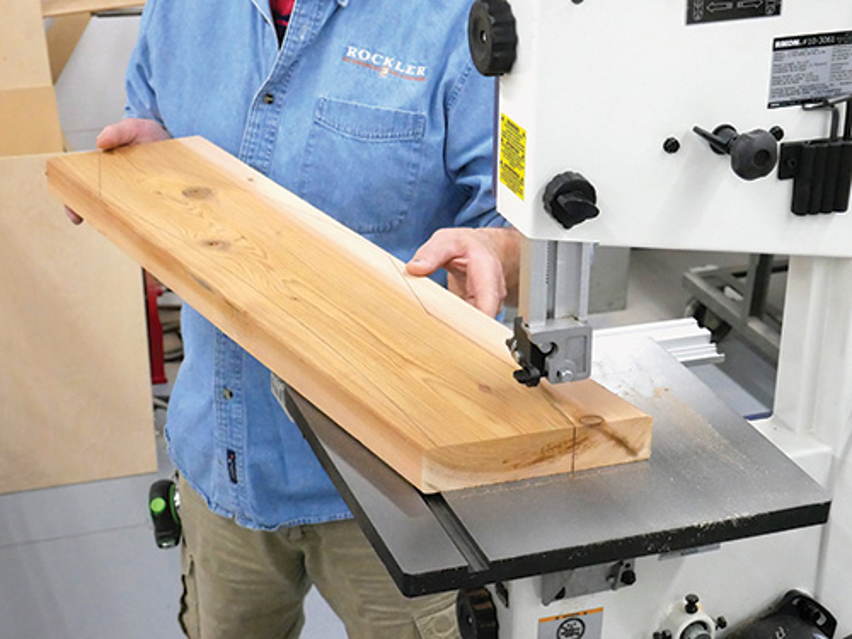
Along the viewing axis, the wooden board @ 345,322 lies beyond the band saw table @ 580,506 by 0.8 feet.
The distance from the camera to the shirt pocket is 6.3 feet.
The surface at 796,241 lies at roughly 5.0 feet from the camera.
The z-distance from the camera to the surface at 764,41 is 4.7 feet.
